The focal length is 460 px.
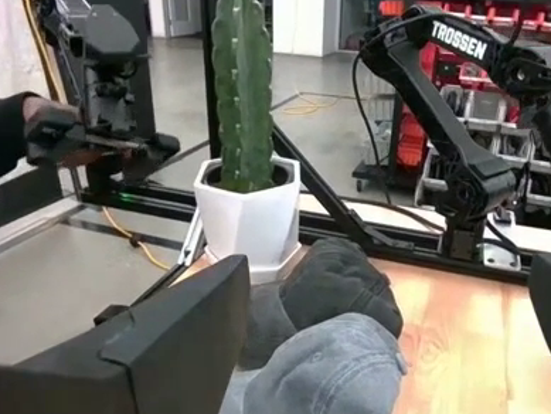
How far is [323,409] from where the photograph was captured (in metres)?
0.303

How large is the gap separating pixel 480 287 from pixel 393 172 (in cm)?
222.4

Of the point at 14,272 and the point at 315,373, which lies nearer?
the point at 315,373

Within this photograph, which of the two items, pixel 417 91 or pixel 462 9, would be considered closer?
pixel 417 91

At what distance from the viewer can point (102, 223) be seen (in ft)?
8.868

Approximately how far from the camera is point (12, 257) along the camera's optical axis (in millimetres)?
2395

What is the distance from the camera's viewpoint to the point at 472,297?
1.933 ft

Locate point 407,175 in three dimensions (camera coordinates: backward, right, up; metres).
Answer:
(-2.754, 0.818, 0.197)

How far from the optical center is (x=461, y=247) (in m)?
0.631

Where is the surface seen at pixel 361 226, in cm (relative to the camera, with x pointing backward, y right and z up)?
(-70.2, 13.5, -3.0)

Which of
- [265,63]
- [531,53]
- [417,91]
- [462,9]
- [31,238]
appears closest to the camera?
[531,53]

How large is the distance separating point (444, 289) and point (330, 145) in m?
2.958

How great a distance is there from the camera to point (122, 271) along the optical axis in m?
2.239

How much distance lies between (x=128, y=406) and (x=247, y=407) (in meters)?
0.322

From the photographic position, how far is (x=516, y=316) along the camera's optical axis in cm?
54.8

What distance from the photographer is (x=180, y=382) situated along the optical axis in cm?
7.6

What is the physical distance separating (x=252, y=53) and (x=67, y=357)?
1.650 feet

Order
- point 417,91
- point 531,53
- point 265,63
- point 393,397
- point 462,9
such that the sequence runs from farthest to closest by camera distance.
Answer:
point 462,9 > point 417,91 > point 265,63 > point 531,53 > point 393,397

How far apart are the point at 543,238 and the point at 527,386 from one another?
1.136ft

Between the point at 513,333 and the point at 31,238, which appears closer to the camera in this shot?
the point at 513,333

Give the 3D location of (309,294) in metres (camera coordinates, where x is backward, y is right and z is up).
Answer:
(-0.497, 0.038, -0.094)

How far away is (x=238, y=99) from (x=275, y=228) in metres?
0.168

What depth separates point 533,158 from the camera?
7.886 ft
